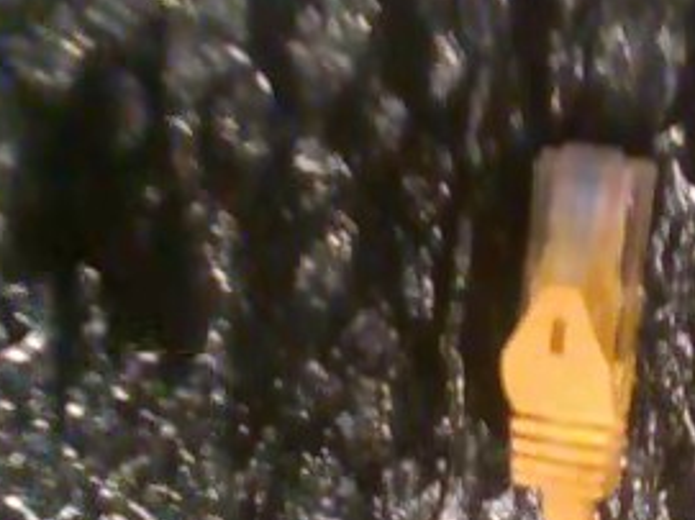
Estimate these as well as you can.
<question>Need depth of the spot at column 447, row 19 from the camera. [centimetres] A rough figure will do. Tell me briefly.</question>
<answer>The depth of the spot at column 447, row 19 is 16 centimetres.</answer>
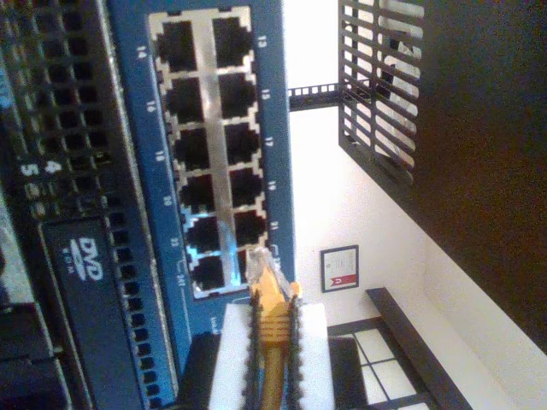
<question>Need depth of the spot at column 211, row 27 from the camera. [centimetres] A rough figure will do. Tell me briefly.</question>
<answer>The depth of the spot at column 211, row 27 is 14 centimetres.</answer>
